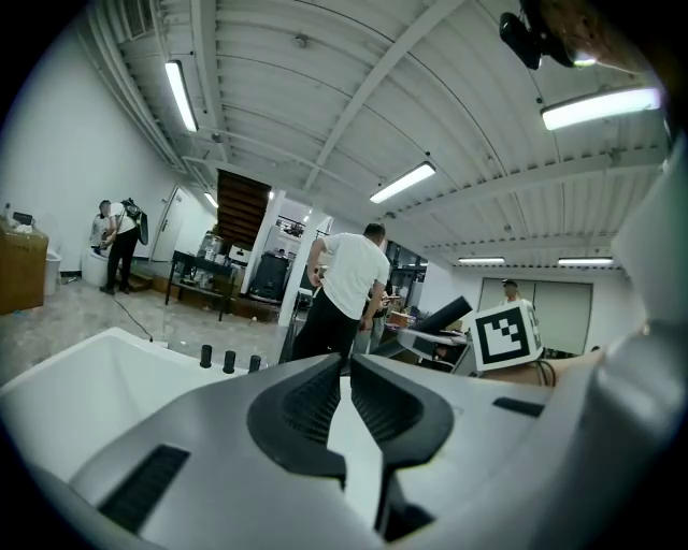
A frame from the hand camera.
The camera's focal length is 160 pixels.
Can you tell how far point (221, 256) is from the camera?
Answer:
3.06m
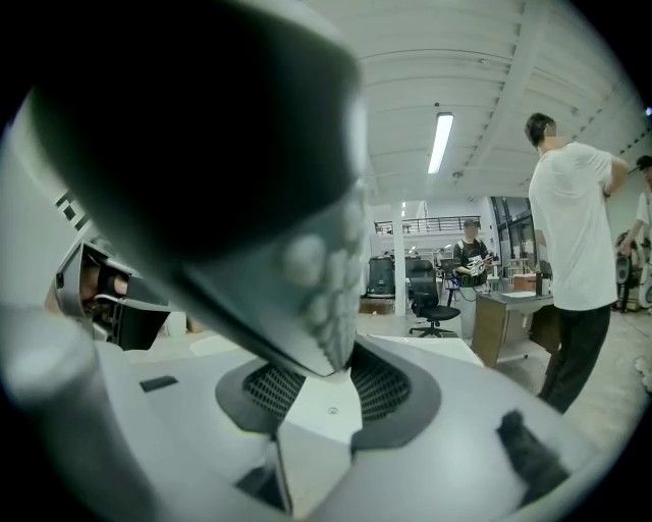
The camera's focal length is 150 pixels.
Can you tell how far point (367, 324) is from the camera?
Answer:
2.74m
